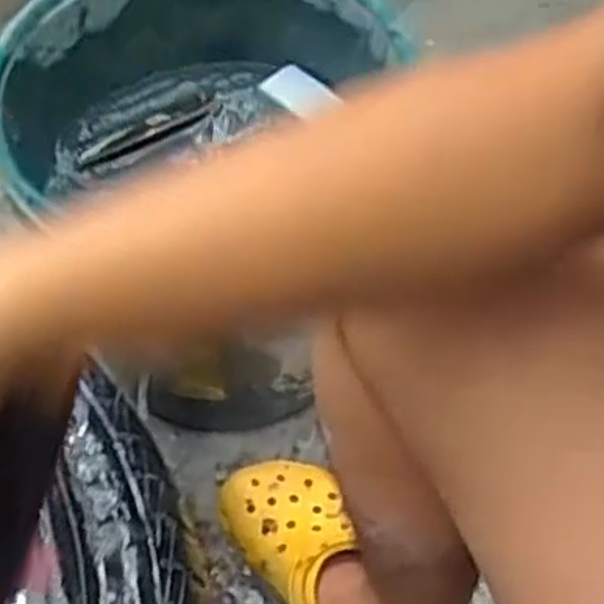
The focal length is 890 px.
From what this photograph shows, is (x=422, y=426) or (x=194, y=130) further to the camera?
(x=194, y=130)

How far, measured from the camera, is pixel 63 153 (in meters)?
0.737

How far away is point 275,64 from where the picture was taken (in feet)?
2.625

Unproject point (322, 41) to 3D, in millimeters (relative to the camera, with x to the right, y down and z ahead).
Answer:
(16, -216, 755)

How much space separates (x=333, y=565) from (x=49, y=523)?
0.779 ft

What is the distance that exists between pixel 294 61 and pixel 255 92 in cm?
4.4

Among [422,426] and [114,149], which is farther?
[114,149]

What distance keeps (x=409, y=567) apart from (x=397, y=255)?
0.279 meters

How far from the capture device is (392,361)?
411mm

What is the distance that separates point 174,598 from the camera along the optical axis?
510mm

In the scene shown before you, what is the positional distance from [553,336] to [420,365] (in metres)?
0.060

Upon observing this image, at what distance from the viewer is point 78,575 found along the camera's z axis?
0.511 metres

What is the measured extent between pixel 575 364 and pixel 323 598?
0.353 meters

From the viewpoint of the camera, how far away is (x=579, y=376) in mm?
394

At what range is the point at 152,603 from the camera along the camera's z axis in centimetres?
50.1

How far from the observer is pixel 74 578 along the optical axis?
1.675ft

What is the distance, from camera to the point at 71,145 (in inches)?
29.32

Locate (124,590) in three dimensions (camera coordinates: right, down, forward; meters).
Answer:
(-0.103, 0.167, 0.503)

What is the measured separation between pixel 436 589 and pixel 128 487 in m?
0.198

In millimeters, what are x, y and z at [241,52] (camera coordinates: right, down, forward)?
(-54, -219, 797)
